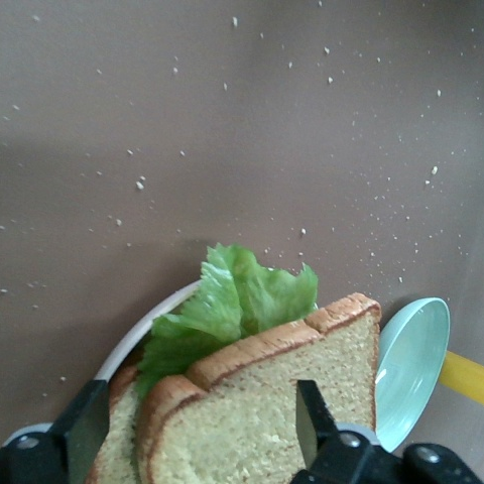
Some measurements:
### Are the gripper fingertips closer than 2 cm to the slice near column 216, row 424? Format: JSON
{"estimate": false}

